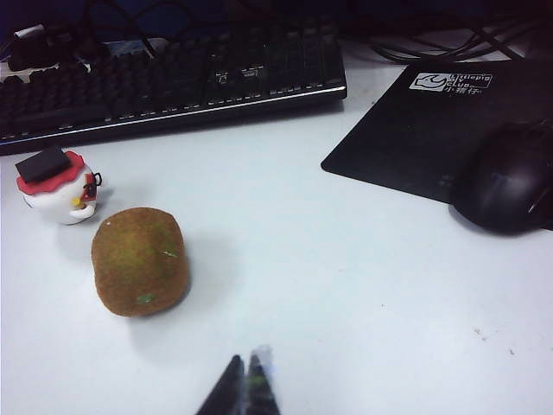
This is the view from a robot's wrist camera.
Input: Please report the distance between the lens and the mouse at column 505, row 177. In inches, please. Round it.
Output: 10 inches.
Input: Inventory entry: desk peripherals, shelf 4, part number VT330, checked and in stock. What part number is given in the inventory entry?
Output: VT330
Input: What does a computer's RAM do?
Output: RAM temporarily holds the data and programs that a computer is currently using.
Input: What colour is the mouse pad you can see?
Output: The mouse pad is black.
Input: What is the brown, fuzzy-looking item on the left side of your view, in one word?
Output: Kiwi
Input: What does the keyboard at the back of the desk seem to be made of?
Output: Mostly plastic
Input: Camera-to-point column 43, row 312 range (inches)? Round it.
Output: About 10 inches from the camera.
